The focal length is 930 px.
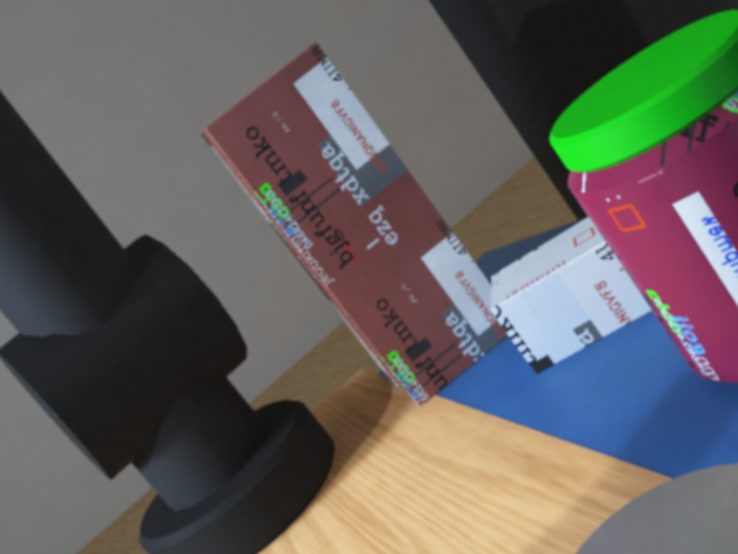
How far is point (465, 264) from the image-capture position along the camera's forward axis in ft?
1.694

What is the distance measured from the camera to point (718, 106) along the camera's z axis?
0.305 meters

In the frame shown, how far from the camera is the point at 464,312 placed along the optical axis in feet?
1.703

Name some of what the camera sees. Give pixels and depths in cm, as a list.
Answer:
- jar (732, 204): 30.8 cm
- box (358, 224): 50.0 cm

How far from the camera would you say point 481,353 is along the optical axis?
524 millimetres

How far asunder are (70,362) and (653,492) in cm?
30.6

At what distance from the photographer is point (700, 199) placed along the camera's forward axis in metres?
0.309

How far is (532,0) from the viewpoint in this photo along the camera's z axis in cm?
67.7

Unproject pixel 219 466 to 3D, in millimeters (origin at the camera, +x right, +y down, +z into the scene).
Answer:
(-82, 103, 502)

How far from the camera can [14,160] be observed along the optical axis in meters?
0.456

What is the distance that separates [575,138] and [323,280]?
0.205 metres

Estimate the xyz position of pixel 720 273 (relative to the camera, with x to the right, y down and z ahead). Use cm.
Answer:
(11.7, -0.1, 31.9)

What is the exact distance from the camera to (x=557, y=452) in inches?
15.34
